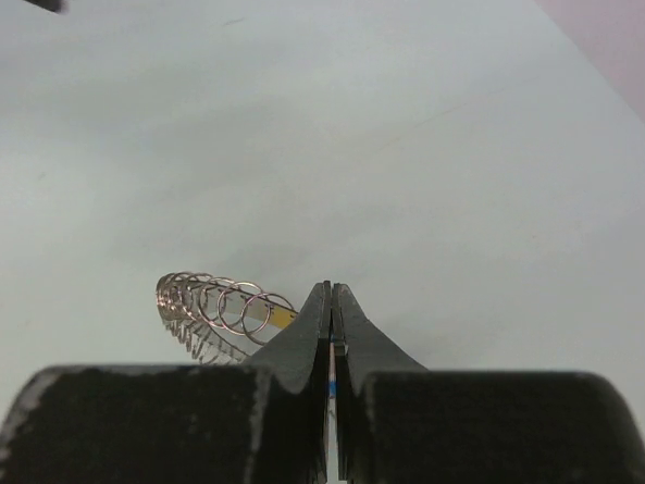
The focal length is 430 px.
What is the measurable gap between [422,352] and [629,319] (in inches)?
8.42

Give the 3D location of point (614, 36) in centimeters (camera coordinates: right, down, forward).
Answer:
(33.6, -23.7, 47.6)

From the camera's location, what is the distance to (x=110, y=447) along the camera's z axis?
3.1 cm

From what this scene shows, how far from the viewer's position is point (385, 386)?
0.110 feet

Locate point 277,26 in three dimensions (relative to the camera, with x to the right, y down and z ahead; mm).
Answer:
(-49, -238, 470)

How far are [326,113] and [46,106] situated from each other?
10.01 inches

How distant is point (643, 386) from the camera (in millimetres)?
363

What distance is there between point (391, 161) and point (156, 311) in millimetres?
253

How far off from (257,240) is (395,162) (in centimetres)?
16.0

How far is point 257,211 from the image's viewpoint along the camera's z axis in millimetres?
374

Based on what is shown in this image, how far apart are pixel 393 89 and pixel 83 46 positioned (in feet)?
1.023

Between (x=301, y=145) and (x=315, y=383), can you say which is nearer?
(x=315, y=383)

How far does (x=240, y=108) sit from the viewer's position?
416 millimetres

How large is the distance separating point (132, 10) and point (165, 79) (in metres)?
0.099

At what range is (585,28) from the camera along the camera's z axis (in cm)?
50.1

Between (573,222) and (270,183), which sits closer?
(270,183)

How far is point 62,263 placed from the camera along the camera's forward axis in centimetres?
32.7

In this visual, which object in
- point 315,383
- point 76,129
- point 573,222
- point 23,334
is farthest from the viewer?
point 573,222

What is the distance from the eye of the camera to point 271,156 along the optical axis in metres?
0.399

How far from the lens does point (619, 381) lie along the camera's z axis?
36.2cm

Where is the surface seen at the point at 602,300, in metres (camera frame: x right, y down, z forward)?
(0.266, 0.056, 0.392)

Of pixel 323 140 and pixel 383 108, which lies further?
pixel 383 108

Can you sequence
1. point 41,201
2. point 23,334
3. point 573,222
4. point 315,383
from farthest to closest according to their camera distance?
point 573,222 → point 41,201 → point 23,334 → point 315,383
